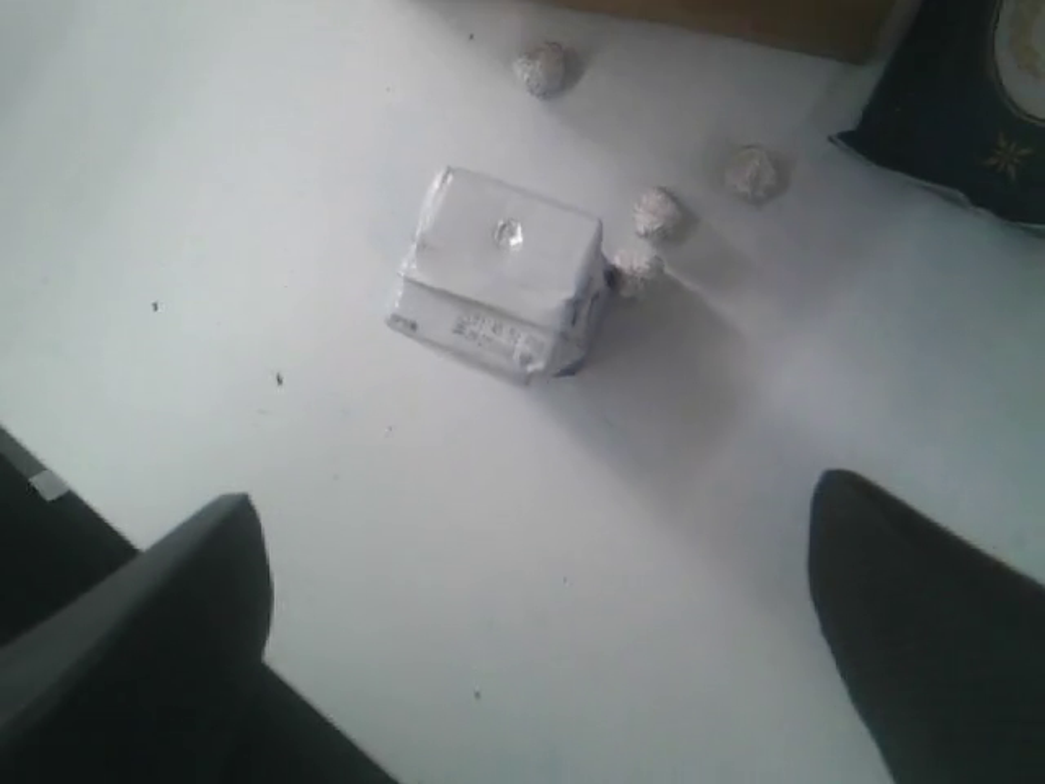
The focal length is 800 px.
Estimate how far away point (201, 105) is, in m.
0.33
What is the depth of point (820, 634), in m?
0.08
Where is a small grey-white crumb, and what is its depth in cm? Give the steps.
Pixel: (542, 66)
Endpoints: (541, 44), (541, 97)
Size in the image = 97 - 44 = 53 px
Physical size ~ 2.0 cm
Distance = focal length * physical size / size in the image = 800 * 2.0 / 53 = 30.2 cm
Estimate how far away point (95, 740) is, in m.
0.07
